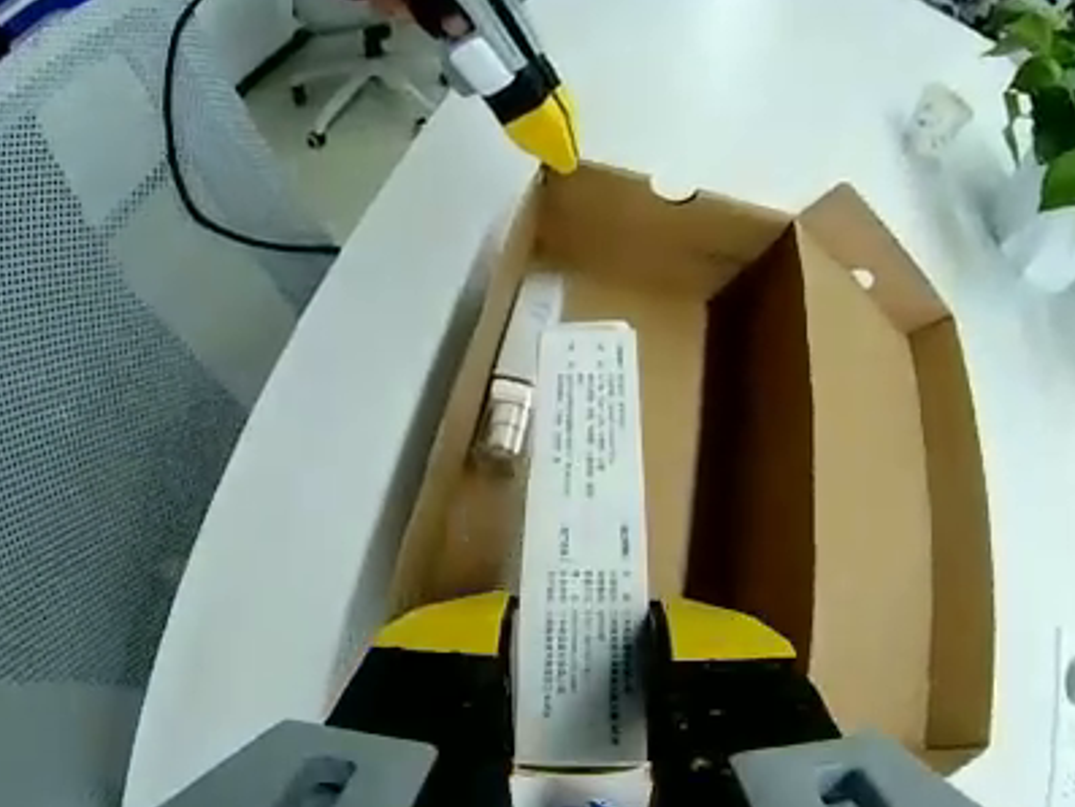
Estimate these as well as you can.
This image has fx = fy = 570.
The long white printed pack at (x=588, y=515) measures 2.5 cm across.
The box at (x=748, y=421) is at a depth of 30.1 cm.
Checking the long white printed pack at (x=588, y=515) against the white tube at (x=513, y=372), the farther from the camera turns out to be the white tube.
